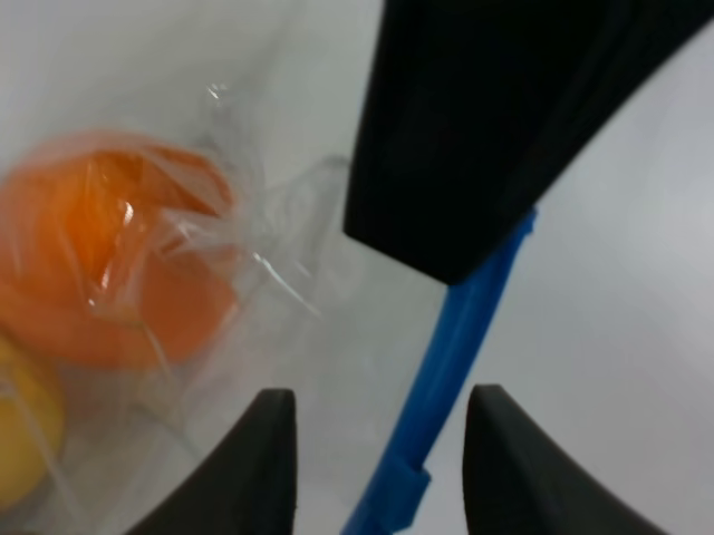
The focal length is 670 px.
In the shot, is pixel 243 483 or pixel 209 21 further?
pixel 209 21

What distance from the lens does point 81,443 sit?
220 millimetres

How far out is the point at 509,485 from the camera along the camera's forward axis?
0.09 meters

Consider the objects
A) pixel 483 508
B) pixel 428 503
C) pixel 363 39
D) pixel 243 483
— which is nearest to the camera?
pixel 243 483

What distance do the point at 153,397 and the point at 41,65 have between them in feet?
0.49

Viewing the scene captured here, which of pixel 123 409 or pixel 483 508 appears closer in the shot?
pixel 483 508

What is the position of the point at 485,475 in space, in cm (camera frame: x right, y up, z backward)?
(1.9, -3.2, -10.6)

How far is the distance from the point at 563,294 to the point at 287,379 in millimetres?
91

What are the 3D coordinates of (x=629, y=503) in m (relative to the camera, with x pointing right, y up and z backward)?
(0.075, -0.065, -0.191)

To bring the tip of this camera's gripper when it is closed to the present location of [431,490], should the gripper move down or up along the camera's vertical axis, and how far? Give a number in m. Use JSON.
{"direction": "down", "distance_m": 0.036}

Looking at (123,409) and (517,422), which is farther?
(123,409)

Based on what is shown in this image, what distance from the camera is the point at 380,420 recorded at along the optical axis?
0.686 ft

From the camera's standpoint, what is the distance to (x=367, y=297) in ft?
0.73

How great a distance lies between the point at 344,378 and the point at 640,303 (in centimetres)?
9.4

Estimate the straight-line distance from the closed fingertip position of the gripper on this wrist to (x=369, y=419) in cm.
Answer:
8.7

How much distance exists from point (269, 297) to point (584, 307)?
0.10 m

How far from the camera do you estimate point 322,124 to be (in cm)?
24.6

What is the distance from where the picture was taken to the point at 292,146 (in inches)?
9.67

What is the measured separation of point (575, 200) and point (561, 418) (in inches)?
2.76

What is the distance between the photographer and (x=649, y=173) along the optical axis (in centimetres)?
21.9

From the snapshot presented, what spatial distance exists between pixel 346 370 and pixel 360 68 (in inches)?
4.44

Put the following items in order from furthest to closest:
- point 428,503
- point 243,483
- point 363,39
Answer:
point 363,39 → point 428,503 → point 243,483

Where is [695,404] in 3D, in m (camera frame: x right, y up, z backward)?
(0.095, -0.038, -0.195)

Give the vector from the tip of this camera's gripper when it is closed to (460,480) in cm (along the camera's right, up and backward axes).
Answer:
(2.5, -3.2, -7.8)

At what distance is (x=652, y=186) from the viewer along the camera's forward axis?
21.7 centimetres

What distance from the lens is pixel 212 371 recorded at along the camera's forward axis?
0.733ft

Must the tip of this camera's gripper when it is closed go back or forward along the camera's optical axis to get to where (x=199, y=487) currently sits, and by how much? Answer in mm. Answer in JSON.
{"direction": "back", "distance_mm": 36}
